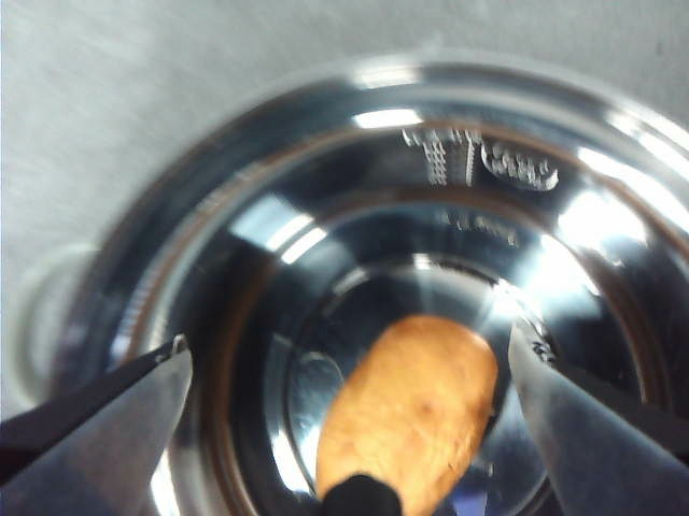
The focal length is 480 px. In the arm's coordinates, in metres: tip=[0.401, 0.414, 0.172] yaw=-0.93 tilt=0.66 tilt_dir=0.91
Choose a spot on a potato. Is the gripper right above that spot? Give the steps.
Potato: at (415, 403)
Spot straight below the gripper: (378, 359)
Error right in the image ≈ 0.014 m
Error up in the image ≈ -0.015 m
Image right, in the arm's axes = (cos(yaw), sin(yaw)) = (cos(-0.93), sin(-0.93)) = (0.598, -0.802)
Image up, in the arm's axes = (-sin(yaw), cos(yaw)) = (0.802, 0.598)
Move = error right × image right + error up × image up = 0.014 × (0.598, -0.802) + (-0.015) × (0.802, 0.598) = (-0.004, -0.020) m
Target = tip + move = (0.401, 0.414) + (-0.004, -0.020) = (0.397, 0.394) m
Length of the move = √((-0.004)² + (-0.020)²) = 0.02040 m
Lined up (within 0.02 m)? 0.02040 ≥ 0.02, so no
